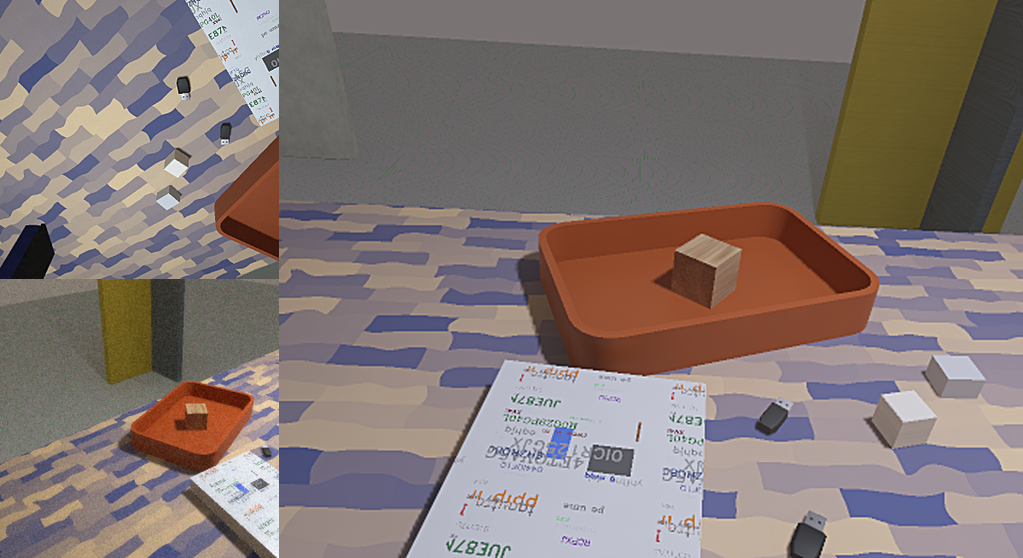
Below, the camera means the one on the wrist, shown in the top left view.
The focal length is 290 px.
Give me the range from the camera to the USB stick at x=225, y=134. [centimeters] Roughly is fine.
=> approx. 44 cm
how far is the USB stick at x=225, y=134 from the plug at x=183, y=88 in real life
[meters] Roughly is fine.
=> approx. 0.10 m
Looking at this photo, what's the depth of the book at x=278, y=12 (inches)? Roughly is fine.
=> approx. 12 in
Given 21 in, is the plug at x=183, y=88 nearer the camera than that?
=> yep
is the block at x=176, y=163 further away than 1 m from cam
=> nope
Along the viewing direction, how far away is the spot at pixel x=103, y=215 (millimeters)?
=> approx. 602 mm
